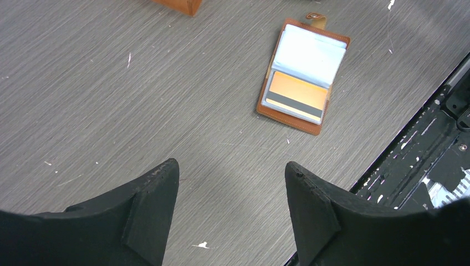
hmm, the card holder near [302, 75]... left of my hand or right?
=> right
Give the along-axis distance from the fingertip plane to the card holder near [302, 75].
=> 21.9 cm
